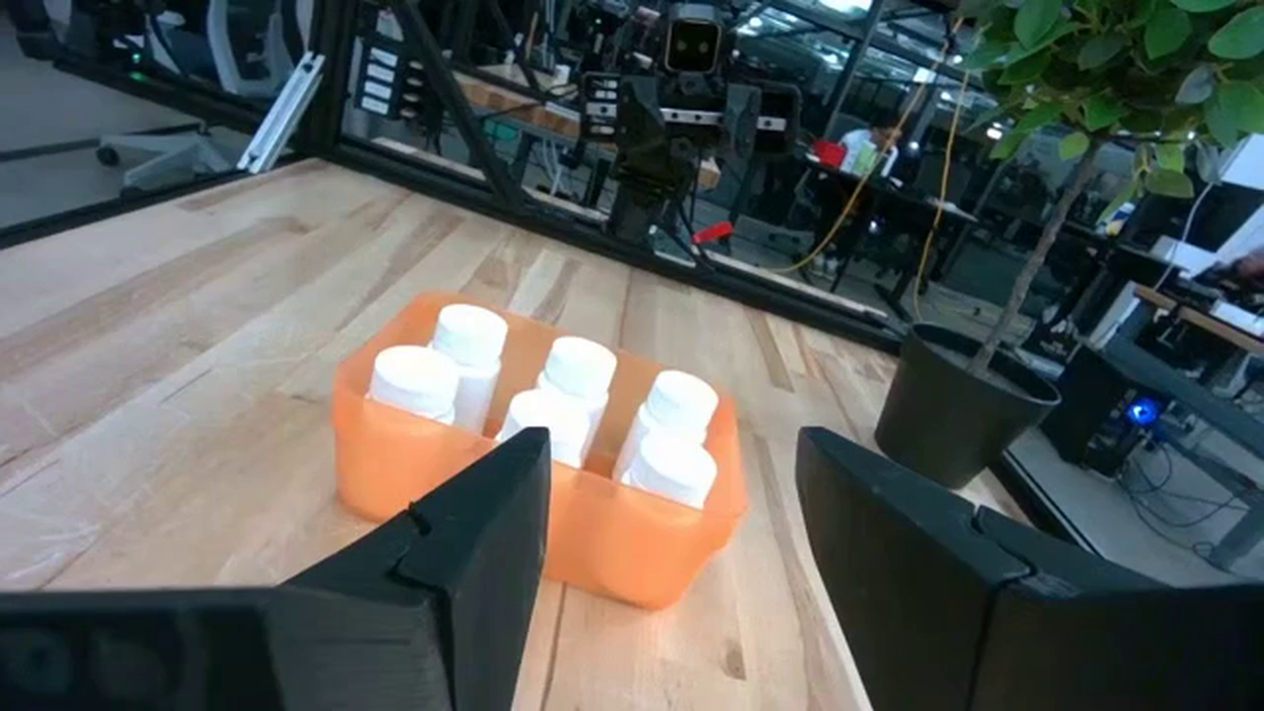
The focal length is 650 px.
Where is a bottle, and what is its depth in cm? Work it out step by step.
Position in the image: (415, 382)
Edges: (373, 366), (454, 391)
Span in pixels = √((454 − 373)² + (391 − 366)²) = 85 px
Physical span ≈ 3.4 cm
Depth = focal length × physical span ÷ span in pixels = 650 × 3.4 ÷ 85 = 26.0 cm
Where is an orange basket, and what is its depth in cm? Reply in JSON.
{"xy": [634, 542], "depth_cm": 27.1}
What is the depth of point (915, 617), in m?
0.07
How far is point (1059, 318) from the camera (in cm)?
407.8
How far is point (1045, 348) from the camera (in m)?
4.11
